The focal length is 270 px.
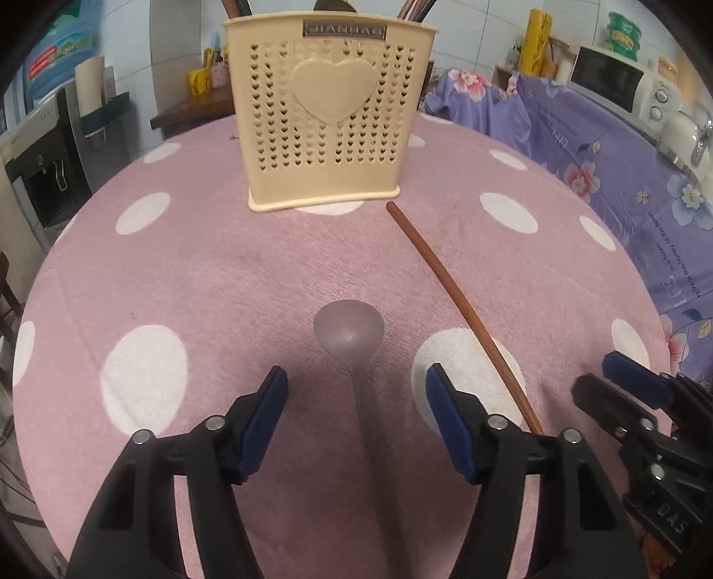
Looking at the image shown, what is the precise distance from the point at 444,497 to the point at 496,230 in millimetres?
214

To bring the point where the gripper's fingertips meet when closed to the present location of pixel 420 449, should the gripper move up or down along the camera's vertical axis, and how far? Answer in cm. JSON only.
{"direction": "down", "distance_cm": 3.4}

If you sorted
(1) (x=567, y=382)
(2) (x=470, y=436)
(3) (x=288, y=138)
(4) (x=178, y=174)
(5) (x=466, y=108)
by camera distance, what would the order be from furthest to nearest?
(5) (x=466, y=108) > (4) (x=178, y=174) > (3) (x=288, y=138) > (1) (x=567, y=382) > (2) (x=470, y=436)

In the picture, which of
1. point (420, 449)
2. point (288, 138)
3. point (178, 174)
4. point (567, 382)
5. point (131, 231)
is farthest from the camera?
point (178, 174)

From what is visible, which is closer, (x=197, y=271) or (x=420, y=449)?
(x=420, y=449)

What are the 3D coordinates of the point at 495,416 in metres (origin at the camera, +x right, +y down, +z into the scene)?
(0.045, 0.038, 0.075)

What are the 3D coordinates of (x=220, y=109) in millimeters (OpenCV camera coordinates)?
(-374, -519, 544)

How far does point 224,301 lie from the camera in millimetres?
150

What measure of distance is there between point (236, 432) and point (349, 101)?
0.639ft

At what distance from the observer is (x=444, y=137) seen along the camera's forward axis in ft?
1.22

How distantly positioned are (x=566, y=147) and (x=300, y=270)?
3.019ft

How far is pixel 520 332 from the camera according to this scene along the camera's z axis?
153 mm

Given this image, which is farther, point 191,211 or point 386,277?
point 191,211

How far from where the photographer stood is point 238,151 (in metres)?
0.29

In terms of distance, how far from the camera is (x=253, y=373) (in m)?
0.12

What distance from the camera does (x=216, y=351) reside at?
0.13 meters

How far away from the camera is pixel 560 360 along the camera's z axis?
141mm

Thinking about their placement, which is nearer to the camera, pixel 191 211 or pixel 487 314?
pixel 487 314

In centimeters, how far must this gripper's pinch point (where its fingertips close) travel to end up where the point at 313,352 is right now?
2.4

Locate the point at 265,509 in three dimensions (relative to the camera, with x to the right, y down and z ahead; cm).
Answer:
(-3.9, 9.0, 8.6)

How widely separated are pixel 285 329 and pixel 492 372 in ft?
0.38

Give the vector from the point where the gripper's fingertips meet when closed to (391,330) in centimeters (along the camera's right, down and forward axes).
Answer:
(1.9, -1.8, 1.7)

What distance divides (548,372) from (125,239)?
1.148ft

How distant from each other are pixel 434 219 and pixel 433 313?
0.10 metres

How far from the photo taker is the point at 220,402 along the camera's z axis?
114 mm

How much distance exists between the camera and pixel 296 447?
0.348ft

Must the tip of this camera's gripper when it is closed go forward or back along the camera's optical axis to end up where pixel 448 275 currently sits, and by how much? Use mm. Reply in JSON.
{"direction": "forward", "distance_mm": 41}
